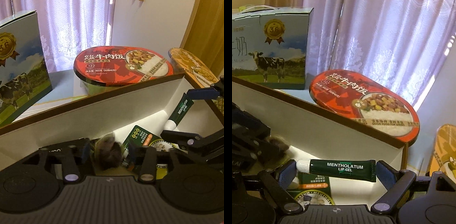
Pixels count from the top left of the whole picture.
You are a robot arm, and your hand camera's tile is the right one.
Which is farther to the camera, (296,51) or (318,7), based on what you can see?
(318,7)

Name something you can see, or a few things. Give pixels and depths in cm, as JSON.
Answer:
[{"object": "lip gel tube", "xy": [343, 168], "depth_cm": 12.0}]

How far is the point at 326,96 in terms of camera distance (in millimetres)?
237

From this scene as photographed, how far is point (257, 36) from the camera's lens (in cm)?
26.2

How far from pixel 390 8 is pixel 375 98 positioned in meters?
0.988

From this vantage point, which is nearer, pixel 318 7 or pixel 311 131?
pixel 311 131

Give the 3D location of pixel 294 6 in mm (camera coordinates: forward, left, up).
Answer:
(1092, 427, 975)

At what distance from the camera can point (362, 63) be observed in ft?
4.001

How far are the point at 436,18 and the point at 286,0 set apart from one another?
1.358 m

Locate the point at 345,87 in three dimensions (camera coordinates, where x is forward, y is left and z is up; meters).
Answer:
(0.262, -0.002, 0.043)

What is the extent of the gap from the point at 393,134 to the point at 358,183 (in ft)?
0.334

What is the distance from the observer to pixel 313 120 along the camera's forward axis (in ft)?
0.624

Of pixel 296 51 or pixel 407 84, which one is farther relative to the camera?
pixel 407 84

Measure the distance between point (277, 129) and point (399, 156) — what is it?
0.620ft

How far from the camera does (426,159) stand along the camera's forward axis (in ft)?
0.936

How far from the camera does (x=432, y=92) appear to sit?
92.7cm

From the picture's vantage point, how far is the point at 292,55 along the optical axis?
311 millimetres

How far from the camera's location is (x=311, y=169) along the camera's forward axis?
4.76 inches
